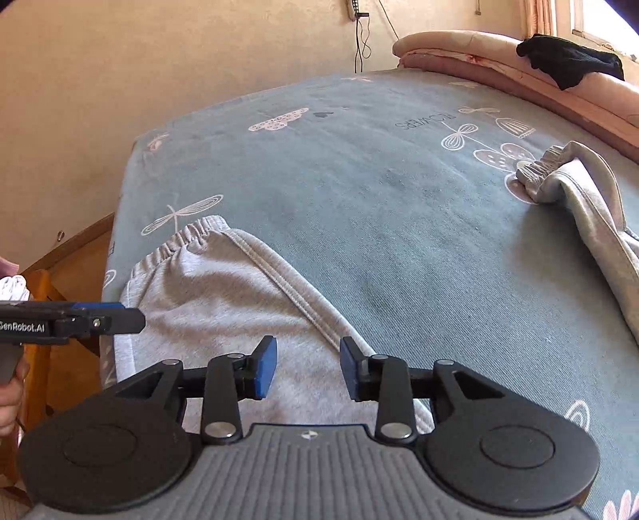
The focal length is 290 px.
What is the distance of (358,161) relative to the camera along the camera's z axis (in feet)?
1.25

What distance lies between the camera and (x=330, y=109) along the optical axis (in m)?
0.56

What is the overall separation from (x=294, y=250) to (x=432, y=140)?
1.007 ft

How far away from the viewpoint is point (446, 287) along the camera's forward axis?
22.7 centimetres

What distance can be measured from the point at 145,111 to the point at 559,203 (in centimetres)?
146.8

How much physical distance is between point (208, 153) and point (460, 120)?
0.48 meters

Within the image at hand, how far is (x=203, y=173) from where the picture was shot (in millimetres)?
436

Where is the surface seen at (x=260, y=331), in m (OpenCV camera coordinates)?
(-0.036, 0.042, 0.220)

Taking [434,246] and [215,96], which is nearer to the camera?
[434,246]

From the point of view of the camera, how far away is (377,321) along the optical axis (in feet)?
0.71

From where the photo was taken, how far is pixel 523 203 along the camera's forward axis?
0.28 meters

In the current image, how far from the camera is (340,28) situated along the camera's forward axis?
115.6 cm

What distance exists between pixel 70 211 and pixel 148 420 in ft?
5.36

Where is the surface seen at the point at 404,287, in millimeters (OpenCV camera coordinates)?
(77, 10, 233)

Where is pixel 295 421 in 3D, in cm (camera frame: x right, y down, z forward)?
(-0.8, 9.2, 17.2)

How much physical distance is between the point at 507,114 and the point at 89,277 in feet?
5.29

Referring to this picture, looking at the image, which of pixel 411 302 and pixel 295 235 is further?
pixel 295 235

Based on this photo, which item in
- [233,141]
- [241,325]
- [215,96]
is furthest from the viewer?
[215,96]

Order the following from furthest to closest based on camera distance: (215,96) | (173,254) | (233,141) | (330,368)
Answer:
(215,96) → (233,141) → (173,254) → (330,368)

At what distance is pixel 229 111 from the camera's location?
0.66m

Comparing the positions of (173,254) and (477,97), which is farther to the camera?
(477,97)

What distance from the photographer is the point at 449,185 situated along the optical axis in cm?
32.1

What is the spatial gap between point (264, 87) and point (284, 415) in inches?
58.00
